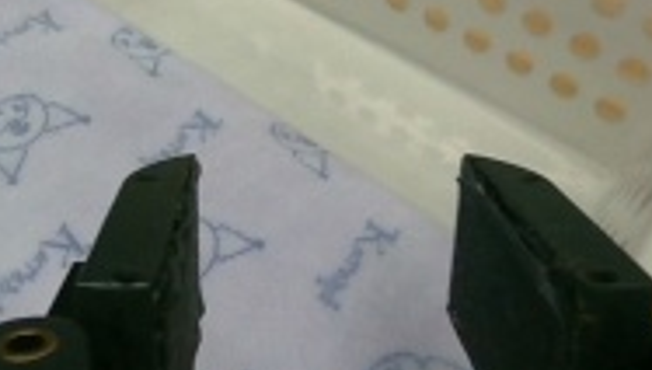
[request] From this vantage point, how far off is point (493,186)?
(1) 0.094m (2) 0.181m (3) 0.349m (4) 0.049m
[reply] (1)
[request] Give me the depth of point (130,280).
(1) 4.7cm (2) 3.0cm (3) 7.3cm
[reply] (3)
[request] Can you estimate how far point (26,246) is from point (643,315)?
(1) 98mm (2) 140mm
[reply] (2)
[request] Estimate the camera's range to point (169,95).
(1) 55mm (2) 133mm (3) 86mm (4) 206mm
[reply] (4)
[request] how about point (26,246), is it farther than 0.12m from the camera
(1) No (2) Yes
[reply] (2)
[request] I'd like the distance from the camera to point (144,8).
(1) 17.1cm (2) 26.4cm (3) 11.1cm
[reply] (2)
